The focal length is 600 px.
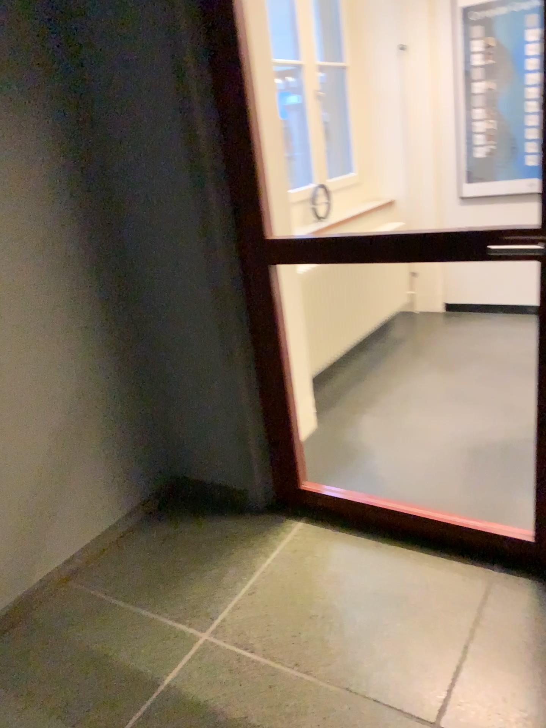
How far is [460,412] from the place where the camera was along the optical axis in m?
2.99

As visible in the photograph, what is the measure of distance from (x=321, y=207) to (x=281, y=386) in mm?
2228

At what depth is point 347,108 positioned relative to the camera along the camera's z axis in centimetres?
441

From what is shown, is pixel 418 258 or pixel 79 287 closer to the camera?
pixel 418 258

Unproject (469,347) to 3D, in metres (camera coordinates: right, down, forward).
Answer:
(1.24, -0.06, 3.79)

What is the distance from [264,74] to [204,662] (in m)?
2.34

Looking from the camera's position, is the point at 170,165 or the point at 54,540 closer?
the point at 170,165

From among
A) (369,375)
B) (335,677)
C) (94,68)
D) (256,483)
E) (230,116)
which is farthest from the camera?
(369,375)

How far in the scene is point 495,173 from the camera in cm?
407

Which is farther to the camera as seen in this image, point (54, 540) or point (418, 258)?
point (54, 540)

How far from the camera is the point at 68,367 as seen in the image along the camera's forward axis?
221 centimetres

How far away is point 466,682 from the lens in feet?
5.18

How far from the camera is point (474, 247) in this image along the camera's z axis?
5.40ft

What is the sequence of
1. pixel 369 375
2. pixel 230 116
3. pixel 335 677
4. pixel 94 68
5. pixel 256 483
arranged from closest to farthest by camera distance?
pixel 335 677, pixel 230 116, pixel 94 68, pixel 256 483, pixel 369 375

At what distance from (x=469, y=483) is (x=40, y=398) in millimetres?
1666

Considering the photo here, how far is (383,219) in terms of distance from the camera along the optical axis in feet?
14.4

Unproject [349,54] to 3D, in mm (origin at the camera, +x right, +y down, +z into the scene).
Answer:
(554, -2142, 4281)

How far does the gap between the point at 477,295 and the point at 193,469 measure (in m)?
2.84

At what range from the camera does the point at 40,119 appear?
205cm

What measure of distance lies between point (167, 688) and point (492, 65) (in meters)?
3.91

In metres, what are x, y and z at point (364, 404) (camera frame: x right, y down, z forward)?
(0.50, 0.26, 3.25)

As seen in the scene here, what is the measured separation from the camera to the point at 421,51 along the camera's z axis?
159 inches

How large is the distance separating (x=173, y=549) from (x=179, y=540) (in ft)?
0.18
